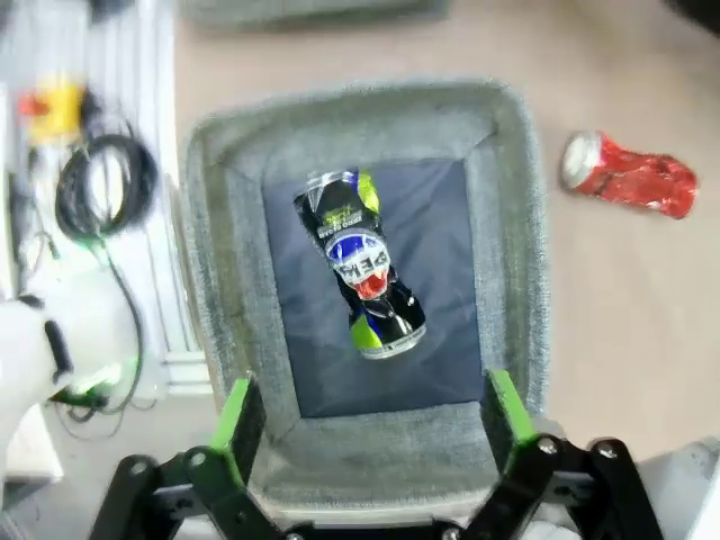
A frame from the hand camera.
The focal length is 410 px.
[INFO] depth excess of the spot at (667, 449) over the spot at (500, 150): 7.2 centimeters
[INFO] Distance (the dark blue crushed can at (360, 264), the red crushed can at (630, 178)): 22.3 centimeters
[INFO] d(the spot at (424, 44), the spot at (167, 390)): 50.9 centimeters
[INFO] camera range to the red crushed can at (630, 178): 26.5 centimeters
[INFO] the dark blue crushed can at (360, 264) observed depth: 27.1 centimeters
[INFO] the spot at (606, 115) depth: 29.5 centimeters
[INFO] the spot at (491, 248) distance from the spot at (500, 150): 7.5 centimeters
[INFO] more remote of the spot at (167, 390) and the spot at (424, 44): the spot at (167, 390)
